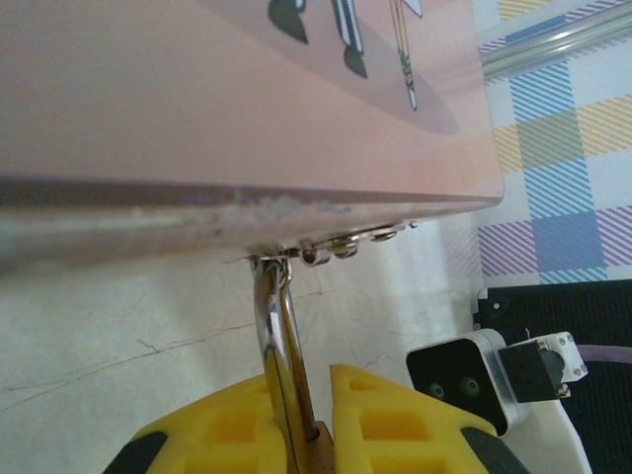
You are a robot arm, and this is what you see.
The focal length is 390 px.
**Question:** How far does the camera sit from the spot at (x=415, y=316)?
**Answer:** approx. 31.3 centimetres

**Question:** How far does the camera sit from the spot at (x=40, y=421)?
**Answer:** approx. 8.8 centimetres

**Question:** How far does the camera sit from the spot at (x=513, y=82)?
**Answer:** approx. 69.6 centimetres

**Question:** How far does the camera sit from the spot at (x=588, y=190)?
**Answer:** approx. 60.6 centimetres

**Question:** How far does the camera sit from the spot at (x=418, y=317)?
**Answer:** approx. 31.7 centimetres

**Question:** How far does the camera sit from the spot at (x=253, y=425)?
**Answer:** approx. 6.8 centimetres

